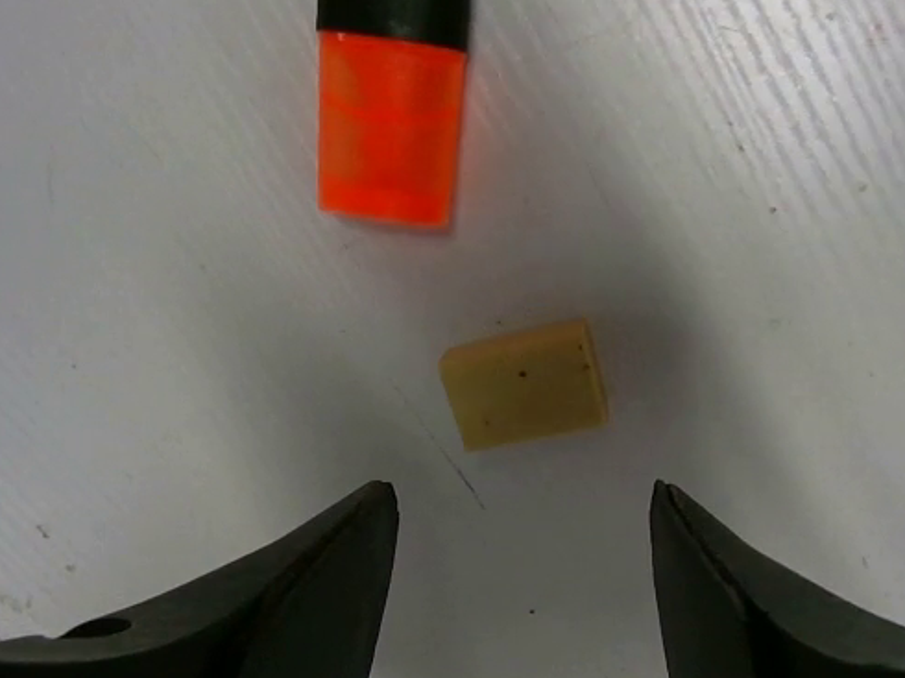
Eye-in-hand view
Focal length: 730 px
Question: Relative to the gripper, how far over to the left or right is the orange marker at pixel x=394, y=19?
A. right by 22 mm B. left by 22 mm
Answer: B

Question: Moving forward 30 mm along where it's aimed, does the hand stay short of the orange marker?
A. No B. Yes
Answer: B

